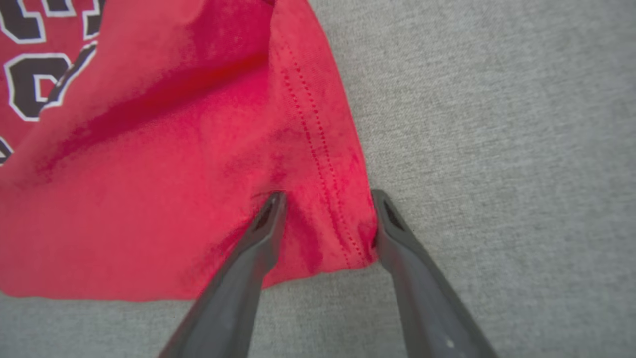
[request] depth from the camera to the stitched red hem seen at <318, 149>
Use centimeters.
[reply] It's 9.5 centimeters away.
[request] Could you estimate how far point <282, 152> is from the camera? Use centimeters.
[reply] It's 9.7 centimeters away.
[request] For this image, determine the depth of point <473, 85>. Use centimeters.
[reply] Close to 9.4 centimeters.
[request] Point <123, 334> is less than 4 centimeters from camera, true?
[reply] no
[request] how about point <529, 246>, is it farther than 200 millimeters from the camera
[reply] no
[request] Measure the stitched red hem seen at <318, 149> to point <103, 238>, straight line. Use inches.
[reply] My estimate is 4.6 inches.
